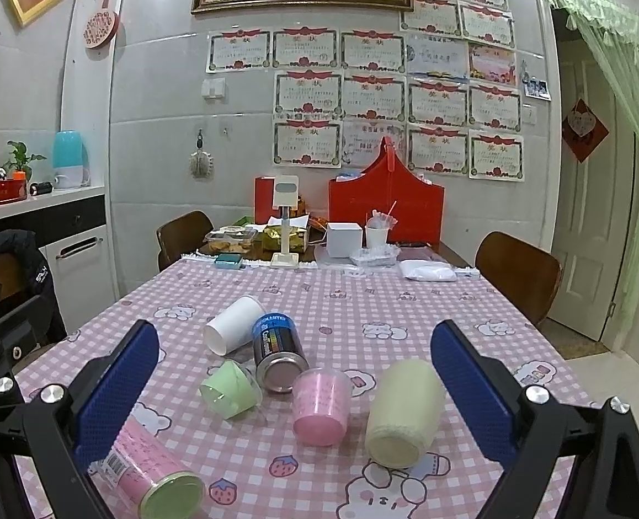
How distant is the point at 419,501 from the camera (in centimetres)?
24.7

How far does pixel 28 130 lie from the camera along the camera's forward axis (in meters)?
1.062

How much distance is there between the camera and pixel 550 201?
4.260ft

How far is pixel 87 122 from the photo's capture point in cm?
127.7

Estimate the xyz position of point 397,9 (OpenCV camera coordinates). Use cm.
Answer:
(34.6, -101.7, 110.2)

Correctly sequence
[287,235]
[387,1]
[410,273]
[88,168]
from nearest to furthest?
[410,273] → [287,235] → [387,1] → [88,168]

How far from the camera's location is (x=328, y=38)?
1.169 m

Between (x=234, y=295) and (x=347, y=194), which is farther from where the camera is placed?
(x=347, y=194)

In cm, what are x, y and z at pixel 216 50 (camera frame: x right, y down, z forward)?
(-42.9, -88.2, 119.9)

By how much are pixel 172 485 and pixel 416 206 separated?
1.107 m

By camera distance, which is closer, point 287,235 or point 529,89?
point 287,235

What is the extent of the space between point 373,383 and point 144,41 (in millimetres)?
1644

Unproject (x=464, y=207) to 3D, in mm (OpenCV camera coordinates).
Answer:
(613, -206, 1334)

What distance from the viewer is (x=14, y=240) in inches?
28.64

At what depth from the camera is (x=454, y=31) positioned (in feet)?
3.666

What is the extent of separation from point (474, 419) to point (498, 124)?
1.478 m

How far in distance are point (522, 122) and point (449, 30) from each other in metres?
0.505

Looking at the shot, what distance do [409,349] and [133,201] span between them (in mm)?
1412

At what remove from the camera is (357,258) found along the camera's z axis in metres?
0.915

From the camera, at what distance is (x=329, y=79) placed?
1.220m

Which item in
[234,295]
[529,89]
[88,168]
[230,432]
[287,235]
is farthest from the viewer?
[88,168]

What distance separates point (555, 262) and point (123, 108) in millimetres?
1773

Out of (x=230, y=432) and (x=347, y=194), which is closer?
(x=230, y=432)
